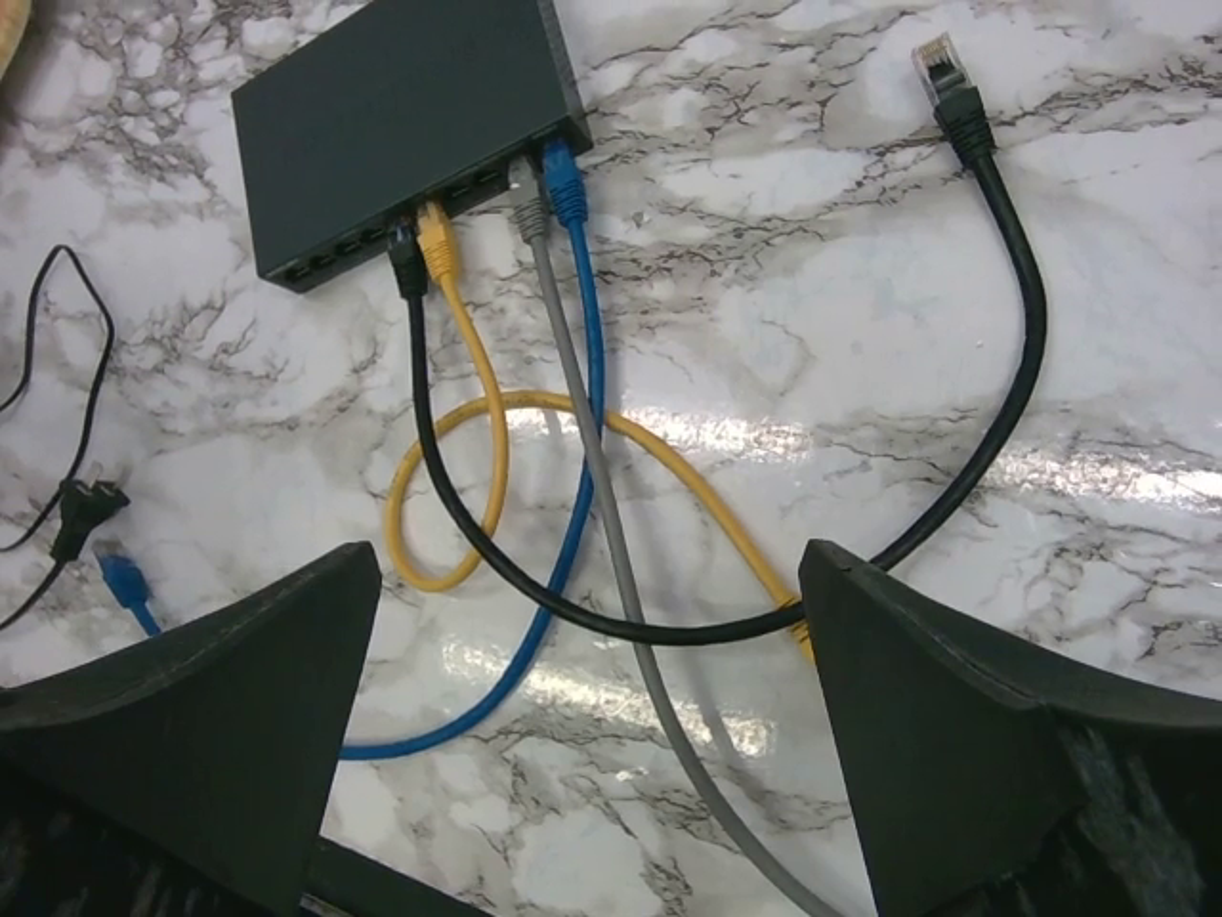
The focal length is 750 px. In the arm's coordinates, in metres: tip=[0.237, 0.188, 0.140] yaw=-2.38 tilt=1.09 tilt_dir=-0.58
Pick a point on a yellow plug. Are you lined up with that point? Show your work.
Yellow plug: pixel (434, 230)
Spot straight below the gripper: (737, 573)
Offset right in the image ≈ -0.114 m
Offset up in the image ≈ 0.139 m
Image right, in the arm's axes = (cos(yaw), sin(yaw)) = (cos(-2.38), sin(-2.38)) = (-0.724, -0.690)
Image up, in the arm's axes = (-sin(yaw), cos(yaw)) = (0.690, -0.724)
Move = offset right × image right + offset up × image up = -0.114 × (-0.724, -0.690) + 0.139 × (0.690, -0.724) = (0.178, -0.022) m
New position = tip + move = (0.237, 0.188) + (0.178, -0.022) = (0.415, 0.166) m
Length of the move = √(0.178² + (-0.022)²) = 0.179 m
Lined up (within 0.02 m)? 0.179 ≥ 0.02, so no
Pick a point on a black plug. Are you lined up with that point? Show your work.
Black plug: pixel (86, 505)
Spot straight below the gripper: (737, 573)
Offset right in the image ≈ -0.319 m
Offset up in the image ≈ 0.038 m
Image right, in the arm's axes = (cos(yaw), sin(yaw)) = (cos(-2.38), sin(-2.38)) = (-0.724, -0.690)
Image up, in the arm's axes = (-sin(yaw), cos(yaw)) = (0.690, -0.724)
Move = offset right × image right + offset up × image up = -0.319 × (-0.724, -0.690) + 0.038 × (0.690, -0.724) = (0.257, 0.193) m
New position = tip + move = (0.237, 0.188) + (0.257, 0.193) = (0.494, 0.381) m
Length of the move = √(0.257² + 0.193²) = 0.321 m
Lined up (within 0.02 m)? 0.321 ≥ 0.02, so no
